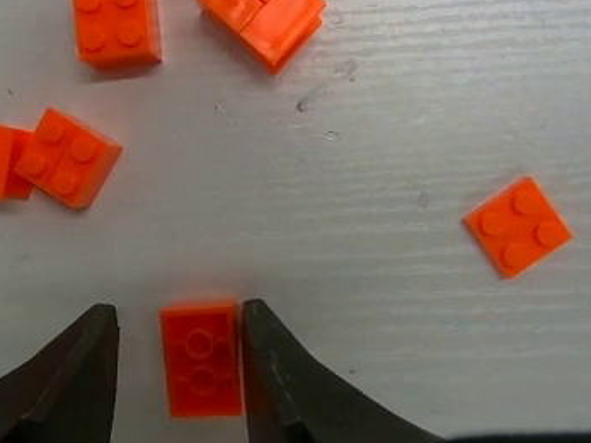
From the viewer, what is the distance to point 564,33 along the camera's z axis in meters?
0.151

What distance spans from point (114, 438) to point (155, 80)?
85 millimetres

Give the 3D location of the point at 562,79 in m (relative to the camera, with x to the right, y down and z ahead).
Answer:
(0.056, -0.030, 0.152)

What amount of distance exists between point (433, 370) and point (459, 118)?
0.056 m

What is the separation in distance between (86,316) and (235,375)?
36 millimetres

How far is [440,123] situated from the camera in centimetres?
15.2

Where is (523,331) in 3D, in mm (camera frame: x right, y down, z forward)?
(49, 24, 155)

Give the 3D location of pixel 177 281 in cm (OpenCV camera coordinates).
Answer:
(-2.7, 1.4, 15.3)

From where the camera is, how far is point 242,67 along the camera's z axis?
150mm

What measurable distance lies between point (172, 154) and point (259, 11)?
0.124ft

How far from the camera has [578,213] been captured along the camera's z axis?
153mm

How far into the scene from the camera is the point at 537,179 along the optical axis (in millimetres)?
153

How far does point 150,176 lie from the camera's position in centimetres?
15.2

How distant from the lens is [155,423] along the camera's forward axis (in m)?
0.155

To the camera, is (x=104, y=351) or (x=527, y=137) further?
(x=527, y=137)

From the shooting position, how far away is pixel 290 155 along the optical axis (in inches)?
5.98

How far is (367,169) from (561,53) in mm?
47

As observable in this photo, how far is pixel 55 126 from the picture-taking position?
0.450 feet

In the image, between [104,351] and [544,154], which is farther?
[544,154]

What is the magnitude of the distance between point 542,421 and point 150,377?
88 mm
